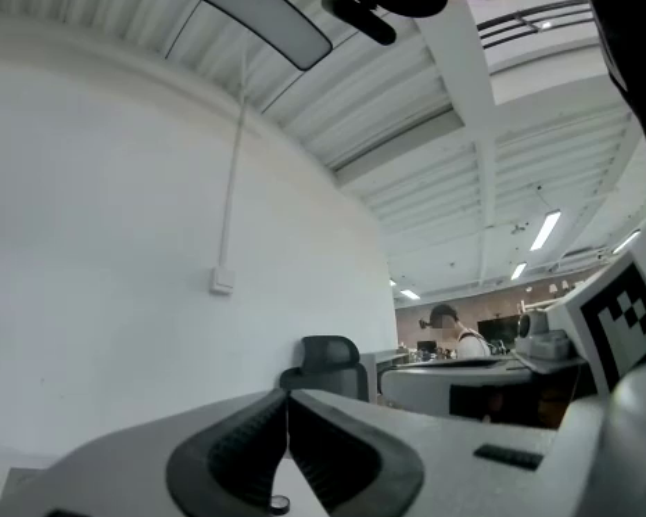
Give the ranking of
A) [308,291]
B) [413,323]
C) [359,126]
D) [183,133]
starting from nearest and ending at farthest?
1. [183,133]
2. [308,291]
3. [359,126]
4. [413,323]

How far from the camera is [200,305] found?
60.5 centimetres

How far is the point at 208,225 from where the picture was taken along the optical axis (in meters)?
0.728

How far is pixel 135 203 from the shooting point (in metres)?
0.512

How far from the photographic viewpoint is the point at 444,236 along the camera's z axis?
3408 mm

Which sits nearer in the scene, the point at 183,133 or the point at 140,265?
the point at 140,265

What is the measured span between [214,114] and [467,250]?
463.7 cm

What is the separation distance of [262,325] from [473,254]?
4839 millimetres

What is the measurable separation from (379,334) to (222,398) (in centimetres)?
150.4

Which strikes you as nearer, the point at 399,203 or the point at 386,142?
the point at 386,142

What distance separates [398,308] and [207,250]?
687.4 centimetres

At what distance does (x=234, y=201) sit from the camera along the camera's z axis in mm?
877

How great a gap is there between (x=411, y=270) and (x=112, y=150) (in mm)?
5238

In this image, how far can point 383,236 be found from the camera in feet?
9.021

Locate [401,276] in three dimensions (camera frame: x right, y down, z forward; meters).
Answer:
(1.978, 0.422, 5.184)

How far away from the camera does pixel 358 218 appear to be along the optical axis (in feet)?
7.017

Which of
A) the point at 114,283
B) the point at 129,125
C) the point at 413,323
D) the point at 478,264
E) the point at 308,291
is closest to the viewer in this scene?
the point at 114,283

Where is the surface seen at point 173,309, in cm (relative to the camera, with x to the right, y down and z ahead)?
(-46.0, 15.0, 52.8)

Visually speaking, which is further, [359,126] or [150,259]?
[359,126]

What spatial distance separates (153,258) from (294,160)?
1.208 meters

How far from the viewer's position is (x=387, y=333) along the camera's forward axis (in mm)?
1963

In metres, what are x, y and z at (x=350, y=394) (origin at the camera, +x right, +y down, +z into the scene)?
(0.155, 0.670, 0.910)

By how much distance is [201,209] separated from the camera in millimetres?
722
